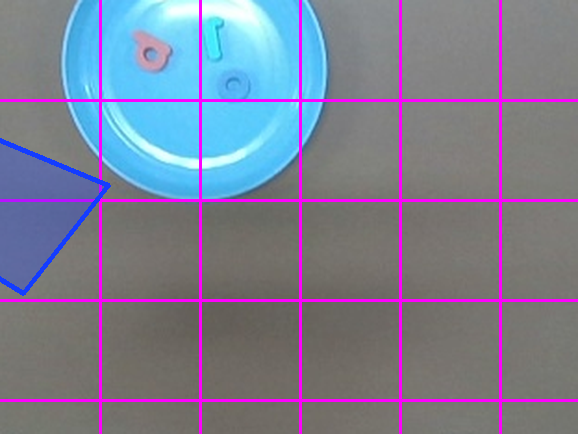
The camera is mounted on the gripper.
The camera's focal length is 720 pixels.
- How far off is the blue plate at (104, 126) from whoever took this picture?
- About 544mm
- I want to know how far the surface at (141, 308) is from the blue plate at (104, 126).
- About 155mm
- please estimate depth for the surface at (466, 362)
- About 609mm
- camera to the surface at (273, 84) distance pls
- About 546mm
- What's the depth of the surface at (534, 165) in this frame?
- About 571mm
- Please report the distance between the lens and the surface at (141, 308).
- About 596mm
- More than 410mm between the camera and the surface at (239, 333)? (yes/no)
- Yes
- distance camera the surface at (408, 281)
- About 592mm
